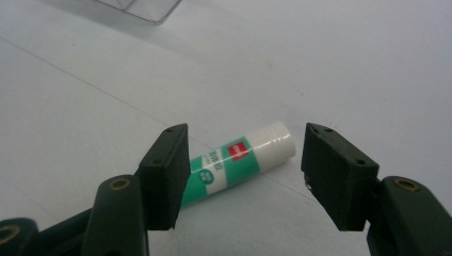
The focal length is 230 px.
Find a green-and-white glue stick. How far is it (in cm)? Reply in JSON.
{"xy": [262, 149], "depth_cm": 14.2}
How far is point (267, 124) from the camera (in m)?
0.17
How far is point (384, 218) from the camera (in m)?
0.06
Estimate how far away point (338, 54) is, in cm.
19.4
